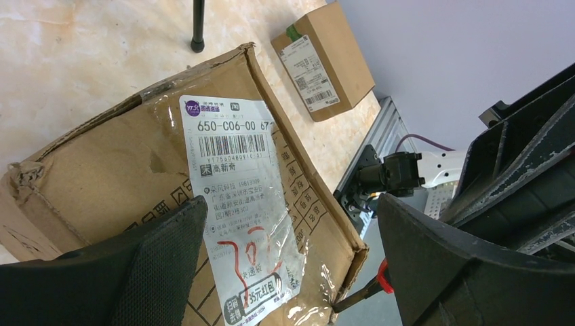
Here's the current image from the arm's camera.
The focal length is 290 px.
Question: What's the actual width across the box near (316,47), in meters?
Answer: ~0.142 m

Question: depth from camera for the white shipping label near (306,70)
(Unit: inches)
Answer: ~21.1 in

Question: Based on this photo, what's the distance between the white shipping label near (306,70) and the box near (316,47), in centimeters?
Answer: ~4.8 cm

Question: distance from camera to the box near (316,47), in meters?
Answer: ~0.500 m

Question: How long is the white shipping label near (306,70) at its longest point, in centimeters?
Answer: ~12.8 cm

